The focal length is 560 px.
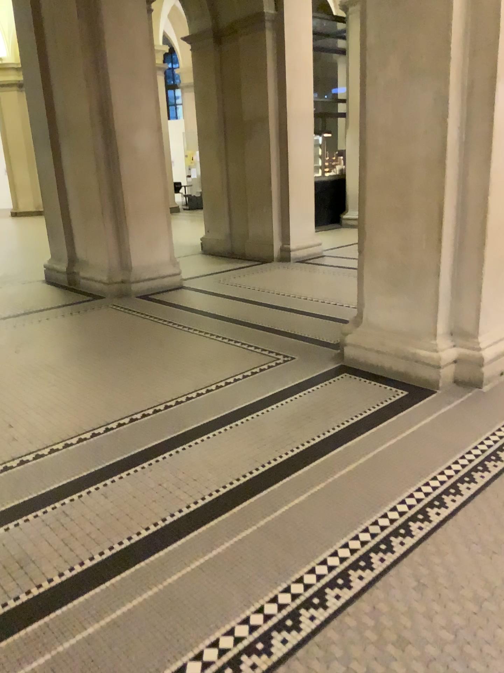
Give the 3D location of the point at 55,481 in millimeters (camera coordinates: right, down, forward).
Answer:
(-913, 708, 2592)

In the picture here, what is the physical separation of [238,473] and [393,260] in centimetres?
175

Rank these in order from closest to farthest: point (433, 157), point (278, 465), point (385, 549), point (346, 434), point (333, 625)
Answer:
point (333, 625)
point (385, 549)
point (278, 465)
point (346, 434)
point (433, 157)

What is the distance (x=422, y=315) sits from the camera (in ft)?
11.4

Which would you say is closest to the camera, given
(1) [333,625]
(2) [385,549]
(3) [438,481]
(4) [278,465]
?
(1) [333,625]

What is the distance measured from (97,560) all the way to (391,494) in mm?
1209

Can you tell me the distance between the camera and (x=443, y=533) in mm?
2111

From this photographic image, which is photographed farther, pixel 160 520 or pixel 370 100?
pixel 370 100

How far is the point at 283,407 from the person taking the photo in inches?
128

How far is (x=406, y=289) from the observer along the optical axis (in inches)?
138

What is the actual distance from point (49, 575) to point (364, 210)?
2.71 m

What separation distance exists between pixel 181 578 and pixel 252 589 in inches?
10.1

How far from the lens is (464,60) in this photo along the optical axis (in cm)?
302

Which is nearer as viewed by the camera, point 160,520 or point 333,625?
point 333,625

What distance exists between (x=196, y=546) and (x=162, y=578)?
19cm

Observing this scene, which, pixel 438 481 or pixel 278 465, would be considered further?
pixel 278 465

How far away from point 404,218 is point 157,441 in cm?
197

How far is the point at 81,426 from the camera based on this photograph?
10.3 ft

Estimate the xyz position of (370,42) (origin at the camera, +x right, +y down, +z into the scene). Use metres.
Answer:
(0.71, -1.70, 3.29)

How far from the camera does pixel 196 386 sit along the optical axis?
11.8 ft

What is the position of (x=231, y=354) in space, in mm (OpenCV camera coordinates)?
(-148, 192, 4145)

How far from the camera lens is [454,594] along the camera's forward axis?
5.94ft

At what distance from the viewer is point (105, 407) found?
3.37 m
